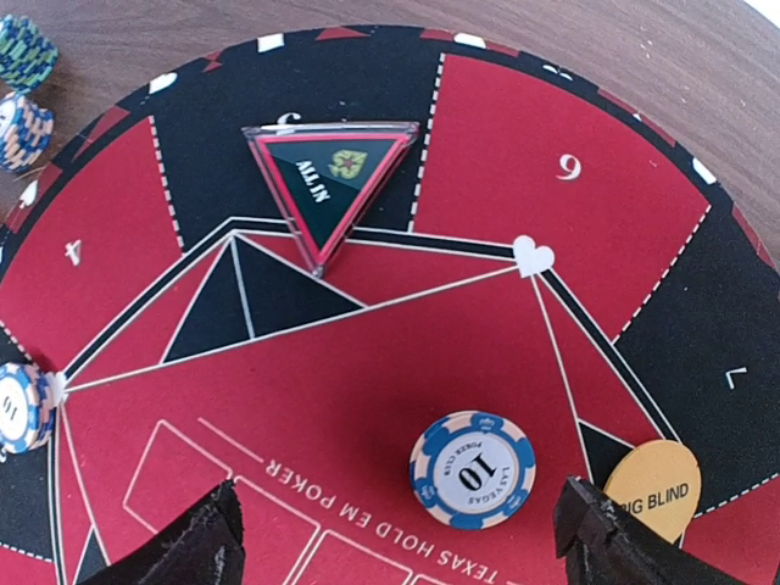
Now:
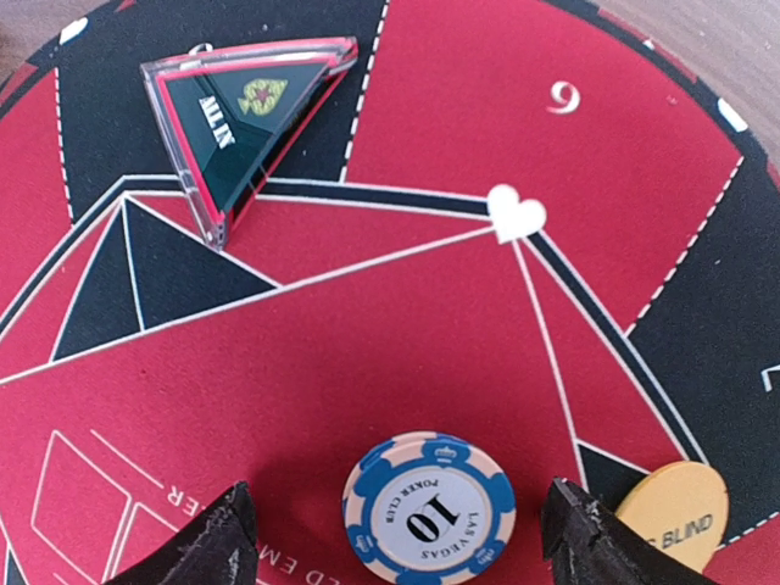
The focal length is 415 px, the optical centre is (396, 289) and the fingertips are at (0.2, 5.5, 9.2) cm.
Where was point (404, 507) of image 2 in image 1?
[457, 463]
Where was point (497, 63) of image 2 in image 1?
[520, 141]
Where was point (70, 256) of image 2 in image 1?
[181, 278]
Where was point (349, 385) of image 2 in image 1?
[415, 378]
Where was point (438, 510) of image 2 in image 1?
[481, 465]
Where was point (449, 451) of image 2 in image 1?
[489, 421]
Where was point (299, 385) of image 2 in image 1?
[379, 379]
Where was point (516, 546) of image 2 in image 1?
[535, 500]
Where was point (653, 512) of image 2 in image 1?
[639, 478]
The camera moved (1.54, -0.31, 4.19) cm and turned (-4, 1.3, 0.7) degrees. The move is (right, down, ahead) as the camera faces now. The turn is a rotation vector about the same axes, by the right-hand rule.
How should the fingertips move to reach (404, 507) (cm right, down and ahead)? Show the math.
Same point in image 1: (457, 463)
Lens distortion: large, but it mostly cancels out here
With the camera's turn undone = (457, 463) rotated by (4, -1.3, -0.7) degrees = (448, 429)
Shift in y = 429 - 507 = -78 px
Pixels from centre = 429 - 289 = 140 px
Depth = (focal length * move down - pixels from centre * move ahead) / shift = (415 * (-0.31) - 140 * 4.19) / (-78) = (-128.65 - 586.6) / (-78) = -715.25 / (-78) = 9.2 cm
Right of the camera: about 0.2 cm
Down from the camera: about 5.3 cm
From the fingertips = (right, down, depth) - fingertips = (0.2, 5.3, 9.2) - (0.2, 5.5, 9.2) = (0.0, -0.2, 0.0) cm
Between the fingers? yes
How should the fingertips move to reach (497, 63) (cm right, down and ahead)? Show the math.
Same point in image 1: (520, 141)
Lens distortion: too large to triangulate
Estimated depth: about 11.0 cm
Right of the camera: about 3.1 cm
Down from the camera: about -6.8 cm
From the fingertips = (right, down, depth) - fingertips = (3.1, -6.8, 11.0) - (0.2, 5.5, 9.2) = (2.9, -12.3, 1.8) cm
Between the fingers? no
